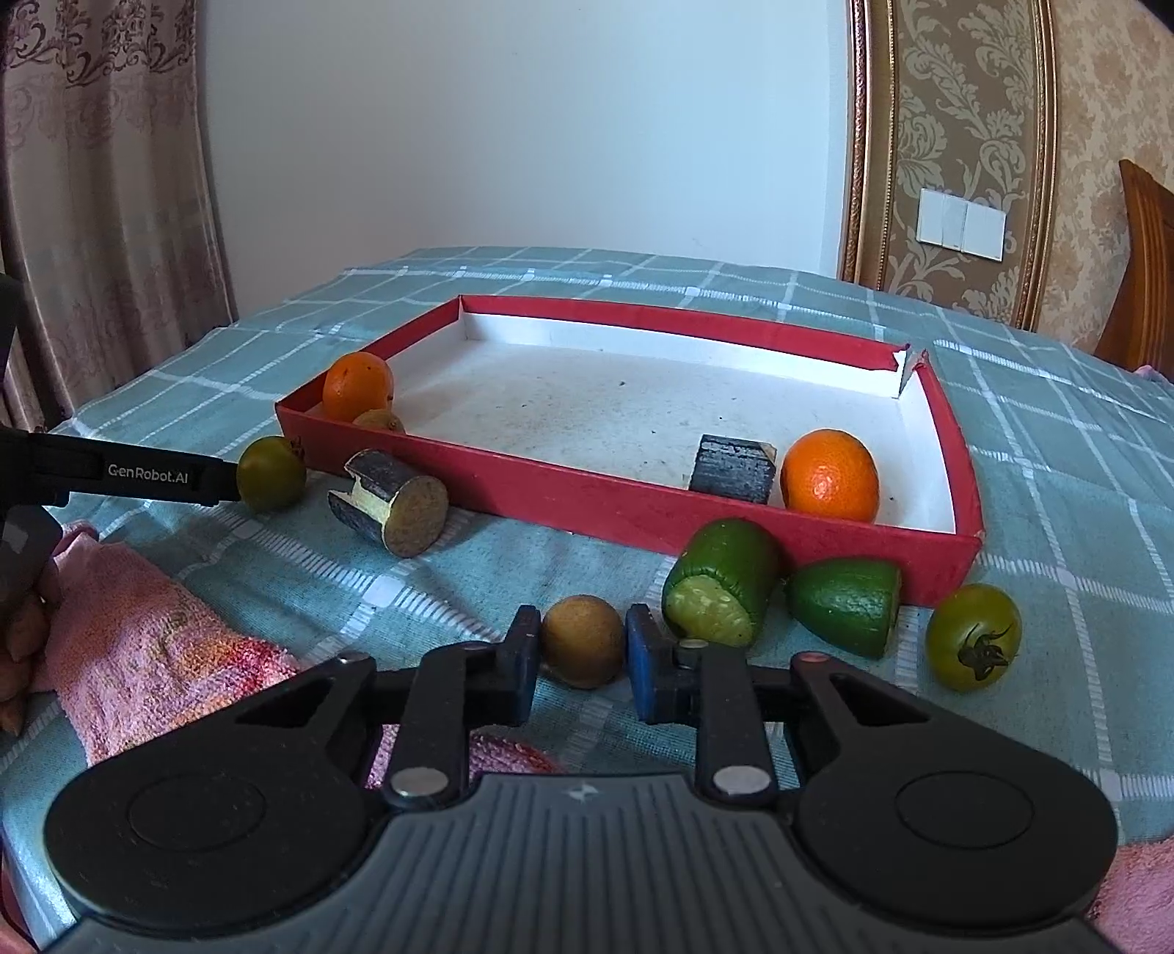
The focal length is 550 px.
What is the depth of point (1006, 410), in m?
0.303
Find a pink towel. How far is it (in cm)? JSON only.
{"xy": [147, 646], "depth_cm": 13.5}
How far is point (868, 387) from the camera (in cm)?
30.2
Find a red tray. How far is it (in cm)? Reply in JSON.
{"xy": [588, 500], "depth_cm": 19.4}
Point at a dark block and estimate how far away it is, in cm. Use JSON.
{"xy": [734, 478], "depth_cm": 18.9}
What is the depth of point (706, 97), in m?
0.691
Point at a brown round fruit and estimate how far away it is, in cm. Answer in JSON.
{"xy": [584, 641], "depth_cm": 12.7}
